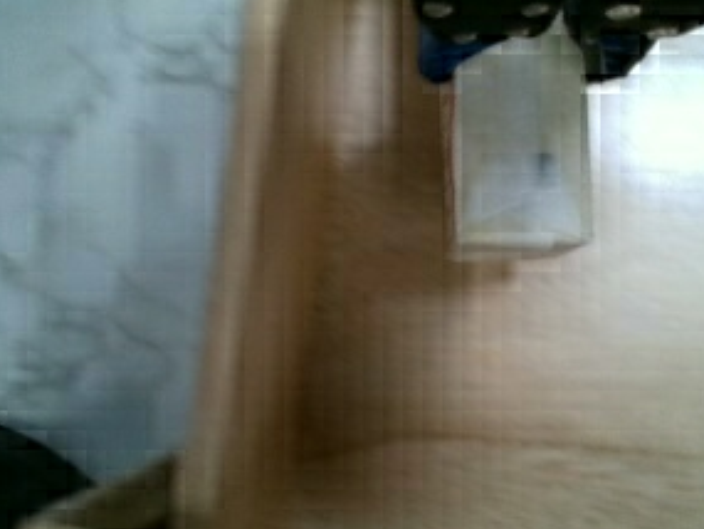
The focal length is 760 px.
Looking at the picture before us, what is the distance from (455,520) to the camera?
233mm

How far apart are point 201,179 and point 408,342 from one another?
100 millimetres

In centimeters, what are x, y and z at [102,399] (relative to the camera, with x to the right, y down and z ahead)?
(-9.2, 4.9, 28.2)

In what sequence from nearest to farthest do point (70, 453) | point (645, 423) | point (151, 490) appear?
1. point (151, 490)
2. point (645, 423)
3. point (70, 453)

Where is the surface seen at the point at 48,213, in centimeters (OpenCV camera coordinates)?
(-11.4, -1.9, 28.8)

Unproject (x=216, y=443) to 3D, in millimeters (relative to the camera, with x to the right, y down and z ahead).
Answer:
(-28, 37, 158)

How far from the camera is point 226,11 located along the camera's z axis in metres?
0.280

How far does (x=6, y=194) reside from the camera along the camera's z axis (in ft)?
0.954

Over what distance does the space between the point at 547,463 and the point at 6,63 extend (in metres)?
0.243

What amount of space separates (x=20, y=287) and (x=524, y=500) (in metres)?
0.196

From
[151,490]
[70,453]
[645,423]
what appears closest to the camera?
[151,490]

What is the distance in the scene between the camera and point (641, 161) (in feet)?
0.759

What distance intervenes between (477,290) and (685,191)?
0.069 m

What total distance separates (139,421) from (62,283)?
0.059 meters

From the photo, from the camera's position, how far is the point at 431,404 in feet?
0.775

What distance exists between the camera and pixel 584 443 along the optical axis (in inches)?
9.03

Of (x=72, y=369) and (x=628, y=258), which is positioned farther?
(x=72, y=369)

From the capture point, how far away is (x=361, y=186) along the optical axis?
0.242m

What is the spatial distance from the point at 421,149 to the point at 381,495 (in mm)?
109

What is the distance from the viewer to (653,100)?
0.761 feet

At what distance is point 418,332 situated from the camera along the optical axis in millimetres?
238

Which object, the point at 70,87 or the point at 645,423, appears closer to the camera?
the point at 645,423
